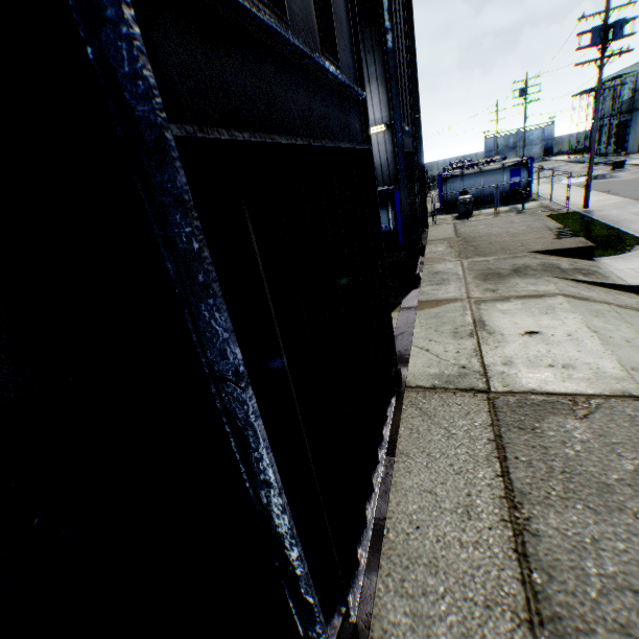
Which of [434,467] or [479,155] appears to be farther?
[479,155]

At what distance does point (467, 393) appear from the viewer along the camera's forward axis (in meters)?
6.19

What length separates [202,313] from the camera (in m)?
1.57

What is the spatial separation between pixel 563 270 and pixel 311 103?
11.4m

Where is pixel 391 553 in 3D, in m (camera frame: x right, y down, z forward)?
(0.82, 2.71, 3.90)

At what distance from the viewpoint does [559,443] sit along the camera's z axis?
191 inches

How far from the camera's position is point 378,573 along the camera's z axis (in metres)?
3.73

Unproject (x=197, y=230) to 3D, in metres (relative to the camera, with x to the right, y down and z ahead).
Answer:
(-0.52, -0.38, 1.41)

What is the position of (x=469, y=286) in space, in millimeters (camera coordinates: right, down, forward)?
(4837, -1067, 10869)

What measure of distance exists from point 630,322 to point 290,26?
9.52 m

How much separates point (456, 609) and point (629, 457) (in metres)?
3.11

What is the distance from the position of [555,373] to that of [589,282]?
592 cm

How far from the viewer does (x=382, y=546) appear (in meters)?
3.99

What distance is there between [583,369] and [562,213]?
18.3 m

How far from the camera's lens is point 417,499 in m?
4.45

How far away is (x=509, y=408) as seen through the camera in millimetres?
5640

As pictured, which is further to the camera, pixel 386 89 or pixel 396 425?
pixel 386 89

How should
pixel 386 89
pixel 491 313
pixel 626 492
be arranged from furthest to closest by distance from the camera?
1. pixel 386 89
2. pixel 491 313
3. pixel 626 492

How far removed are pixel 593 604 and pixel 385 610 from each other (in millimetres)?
1924

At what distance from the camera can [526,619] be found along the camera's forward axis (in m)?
3.16

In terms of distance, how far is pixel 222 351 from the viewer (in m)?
1.63

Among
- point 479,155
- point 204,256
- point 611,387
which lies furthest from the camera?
point 479,155
